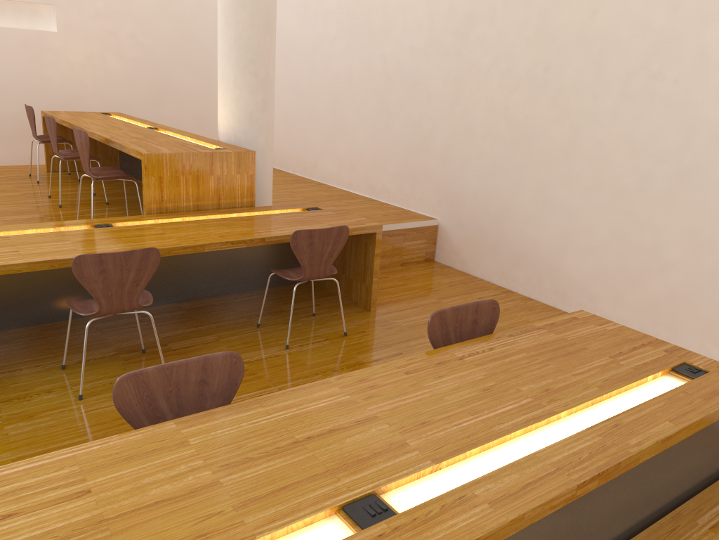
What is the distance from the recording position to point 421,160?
5.52 m

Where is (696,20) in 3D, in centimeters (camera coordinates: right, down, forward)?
(191, -141, 353)

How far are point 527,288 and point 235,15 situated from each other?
2.92 meters

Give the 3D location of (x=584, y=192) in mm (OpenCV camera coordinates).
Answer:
(1532, -528, 4240)

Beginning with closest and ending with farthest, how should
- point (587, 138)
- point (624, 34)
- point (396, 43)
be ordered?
point (624, 34)
point (587, 138)
point (396, 43)

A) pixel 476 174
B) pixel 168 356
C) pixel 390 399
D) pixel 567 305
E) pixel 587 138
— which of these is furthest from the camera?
pixel 476 174

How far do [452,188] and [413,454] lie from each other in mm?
3896

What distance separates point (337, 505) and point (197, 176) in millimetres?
3064

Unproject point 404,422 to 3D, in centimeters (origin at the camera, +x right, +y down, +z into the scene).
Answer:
(12, 42, 174)

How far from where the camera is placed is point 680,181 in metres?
3.71

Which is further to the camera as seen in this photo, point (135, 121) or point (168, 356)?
point (135, 121)

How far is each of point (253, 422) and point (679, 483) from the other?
1337 mm

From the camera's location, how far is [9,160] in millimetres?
6597

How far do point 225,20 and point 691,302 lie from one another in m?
3.63

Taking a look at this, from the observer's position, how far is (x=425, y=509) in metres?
1.39

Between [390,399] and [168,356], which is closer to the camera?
[390,399]

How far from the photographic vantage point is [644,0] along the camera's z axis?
3749mm

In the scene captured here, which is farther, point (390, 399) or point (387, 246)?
point (387, 246)

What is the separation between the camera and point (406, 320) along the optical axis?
4.10 meters

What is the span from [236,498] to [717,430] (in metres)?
1.57

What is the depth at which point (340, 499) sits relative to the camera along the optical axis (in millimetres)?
1402

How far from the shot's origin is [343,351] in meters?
3.59

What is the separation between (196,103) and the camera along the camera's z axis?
7612mm
